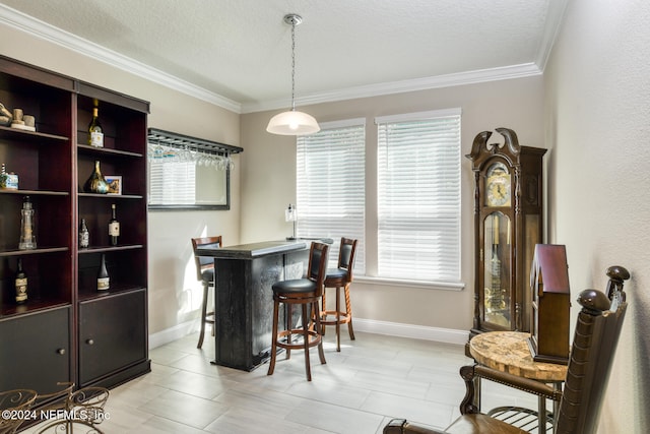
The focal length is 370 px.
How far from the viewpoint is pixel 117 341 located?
2.94 m

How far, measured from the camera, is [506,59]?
11.2 feet

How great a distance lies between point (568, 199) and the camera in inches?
93.0

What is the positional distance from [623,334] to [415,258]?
2.72 meters

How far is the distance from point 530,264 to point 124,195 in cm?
346

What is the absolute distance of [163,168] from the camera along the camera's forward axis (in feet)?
12.7

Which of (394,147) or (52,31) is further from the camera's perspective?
(394,147)

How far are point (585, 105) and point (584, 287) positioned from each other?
0.94 meters

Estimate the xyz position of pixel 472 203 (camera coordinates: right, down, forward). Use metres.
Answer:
(1.52, -0.14, 3.77)

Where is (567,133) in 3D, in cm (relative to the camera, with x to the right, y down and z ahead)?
(157, -54, 237)

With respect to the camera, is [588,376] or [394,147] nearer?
[588,376]

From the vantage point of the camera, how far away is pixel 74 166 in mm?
2637

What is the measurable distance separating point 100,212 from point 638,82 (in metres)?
3.64

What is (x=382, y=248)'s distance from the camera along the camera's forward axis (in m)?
4.19

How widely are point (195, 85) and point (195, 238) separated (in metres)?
1.74

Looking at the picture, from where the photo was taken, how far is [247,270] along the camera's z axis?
3.07m

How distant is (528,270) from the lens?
10.2ft

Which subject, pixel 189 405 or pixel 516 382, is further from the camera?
pixel 189 405

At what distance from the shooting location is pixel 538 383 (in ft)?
4.99

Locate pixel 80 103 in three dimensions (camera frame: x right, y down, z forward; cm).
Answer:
(-194, -90, 291)

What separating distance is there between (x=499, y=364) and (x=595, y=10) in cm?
166

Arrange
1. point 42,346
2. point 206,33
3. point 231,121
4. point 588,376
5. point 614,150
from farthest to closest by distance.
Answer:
point 231,121, point 206,33, point 42,346, point 614,150, point 588,376

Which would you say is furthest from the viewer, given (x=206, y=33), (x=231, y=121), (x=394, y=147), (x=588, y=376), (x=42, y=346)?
(x=231, y=121)
